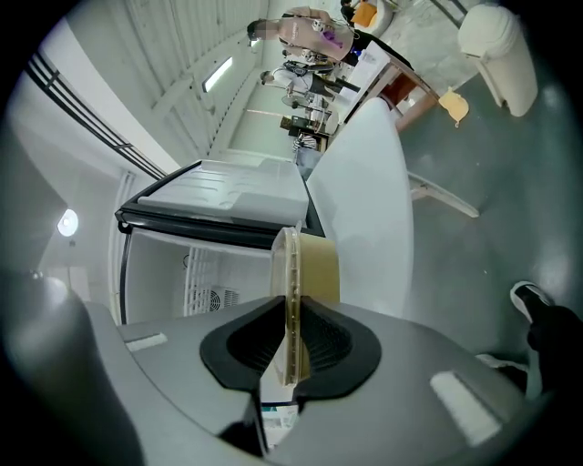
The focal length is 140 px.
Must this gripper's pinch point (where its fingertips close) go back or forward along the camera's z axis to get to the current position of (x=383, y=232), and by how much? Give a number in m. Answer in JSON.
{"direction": "forward", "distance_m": 0.065}

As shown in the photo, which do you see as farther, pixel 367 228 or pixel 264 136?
pixel 264 136

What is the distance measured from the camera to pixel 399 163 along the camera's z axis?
147 mm

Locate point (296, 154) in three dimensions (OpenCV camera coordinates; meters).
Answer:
(0.082, -1.827, 3.118)

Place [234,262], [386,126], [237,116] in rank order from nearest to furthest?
[386,126], [234,262], [237,116]

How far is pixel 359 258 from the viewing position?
0.21 meters

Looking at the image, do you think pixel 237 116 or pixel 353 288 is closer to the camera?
pixel 353 288

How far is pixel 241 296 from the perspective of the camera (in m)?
0.42

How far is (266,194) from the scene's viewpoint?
237mm

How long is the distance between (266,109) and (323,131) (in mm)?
1905

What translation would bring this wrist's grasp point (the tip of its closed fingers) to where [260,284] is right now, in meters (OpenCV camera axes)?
(-0.105, 0.136, 0.335)

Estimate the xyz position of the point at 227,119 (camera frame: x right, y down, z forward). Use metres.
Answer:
(-1.835, -3.053, 3.023)

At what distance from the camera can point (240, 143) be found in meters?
3.26

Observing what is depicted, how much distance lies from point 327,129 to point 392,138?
13.070ft

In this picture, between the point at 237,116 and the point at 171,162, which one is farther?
the point at 237,116

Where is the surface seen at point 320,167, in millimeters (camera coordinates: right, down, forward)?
(96, -217, 460)

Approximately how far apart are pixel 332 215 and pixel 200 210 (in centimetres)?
28.4

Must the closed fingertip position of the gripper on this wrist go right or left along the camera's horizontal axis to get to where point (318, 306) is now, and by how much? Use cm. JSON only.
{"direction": "right", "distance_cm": 2.5}

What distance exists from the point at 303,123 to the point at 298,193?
408.4 cm

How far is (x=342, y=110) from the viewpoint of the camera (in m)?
0.88

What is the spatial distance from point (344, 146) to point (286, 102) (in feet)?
14.94

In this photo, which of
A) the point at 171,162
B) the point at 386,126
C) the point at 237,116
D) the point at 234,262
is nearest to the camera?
the point at 386,126

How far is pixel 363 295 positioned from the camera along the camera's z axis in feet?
0.61

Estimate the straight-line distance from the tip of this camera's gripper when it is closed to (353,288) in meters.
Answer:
0.15

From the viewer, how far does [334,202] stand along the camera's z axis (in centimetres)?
32.1

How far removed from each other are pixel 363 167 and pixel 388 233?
0.14 m

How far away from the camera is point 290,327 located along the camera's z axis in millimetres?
100
